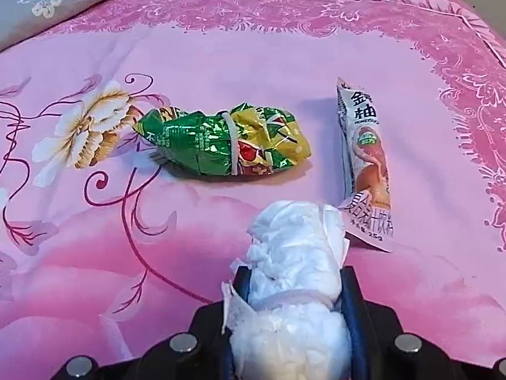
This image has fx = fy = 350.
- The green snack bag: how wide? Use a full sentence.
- The estimated width of the green snack bag is 0.040 meters.
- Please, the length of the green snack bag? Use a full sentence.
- Physically, the green snack bag is about 0.095 meters in length.
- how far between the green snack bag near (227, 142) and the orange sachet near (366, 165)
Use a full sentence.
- As the crow flies, the green snack bag to the orange sachet is 0.083 meters.
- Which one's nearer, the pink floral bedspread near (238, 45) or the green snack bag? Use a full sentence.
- When the pink floral bedspread and the green snack bag are compared by distance to the camera, the closer is the green snack bag.
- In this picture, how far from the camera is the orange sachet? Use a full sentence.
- The orange sachet sits 0.207 meters from the camera.
